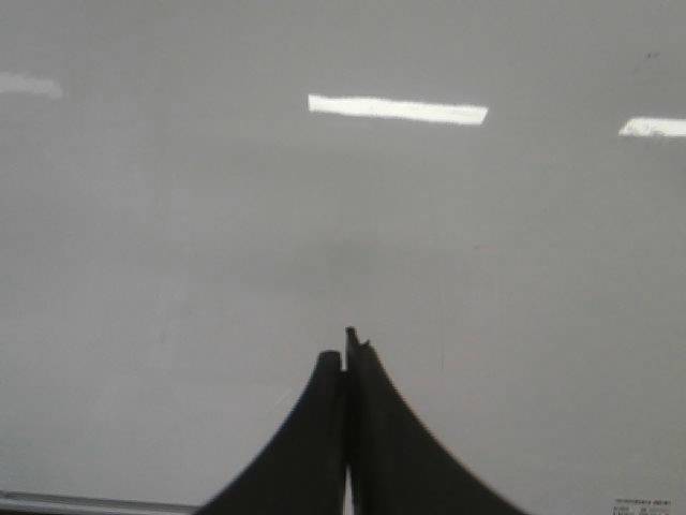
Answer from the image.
Pixel 504,205 sits 38.6 centimetres from the camera.
The 3D distance between pixel 353,86 and pixel 72,155 comes to 21.1 centimetres.
In this image, the depth of pixel 228,358 is roughly 41.7 centimetres.
A straight line from pixel 176,35 to pixel 504,205 would be 26.2 centimetres long.
The Euclidean distance from pixel 228,358 to pixel 623,459 measures 32.2 centimetres.
Pixel 353,86 lies at roughly 37.4 centimetres from the camera.
